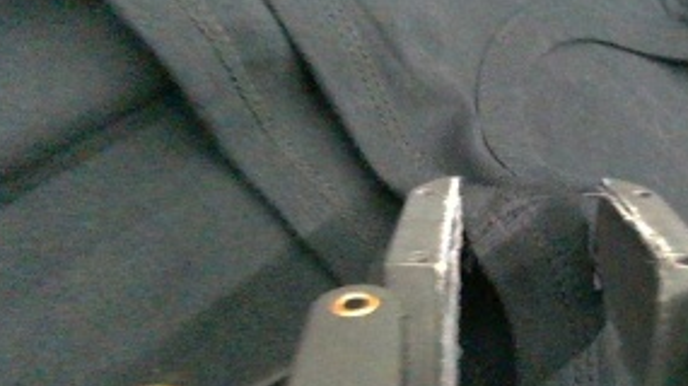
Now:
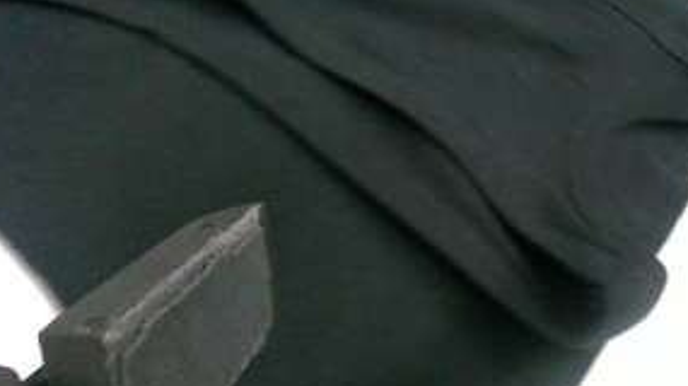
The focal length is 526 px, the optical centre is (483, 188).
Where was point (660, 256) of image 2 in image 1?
out of view
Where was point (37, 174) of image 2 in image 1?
out of view
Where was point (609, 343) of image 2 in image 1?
out of view
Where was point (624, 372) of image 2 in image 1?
out of view
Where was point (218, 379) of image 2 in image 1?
on the gripper
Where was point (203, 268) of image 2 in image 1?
on the gripper
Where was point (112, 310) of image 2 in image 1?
on the gripper
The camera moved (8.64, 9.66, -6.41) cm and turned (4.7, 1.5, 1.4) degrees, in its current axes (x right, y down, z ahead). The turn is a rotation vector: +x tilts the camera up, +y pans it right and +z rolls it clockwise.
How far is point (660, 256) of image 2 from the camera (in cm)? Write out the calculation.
Same point in image 1: out of view, so can't triangulate
Depth by eye ≈ 21.1 cm
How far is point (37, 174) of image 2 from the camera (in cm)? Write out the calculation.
Same point in image 1: out of view, so can't triangulate
Depth by eye ≈ 14.0 cm
